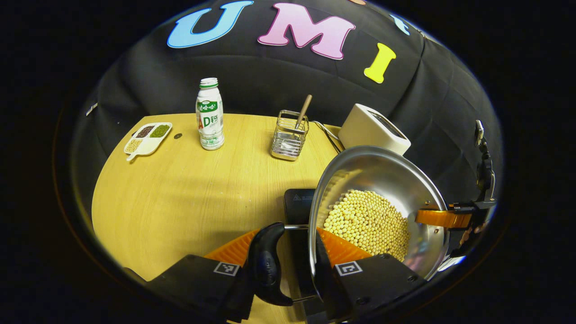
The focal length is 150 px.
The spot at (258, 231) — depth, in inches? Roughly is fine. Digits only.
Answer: 4
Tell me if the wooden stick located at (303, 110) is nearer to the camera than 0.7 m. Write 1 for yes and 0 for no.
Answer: 1
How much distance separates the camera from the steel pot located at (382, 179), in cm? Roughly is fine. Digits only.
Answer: 22
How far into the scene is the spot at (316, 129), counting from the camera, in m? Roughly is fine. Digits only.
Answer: 0.54
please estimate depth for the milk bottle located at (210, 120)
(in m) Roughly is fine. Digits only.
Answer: 0.28
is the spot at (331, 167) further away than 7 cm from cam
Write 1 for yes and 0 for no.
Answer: 1
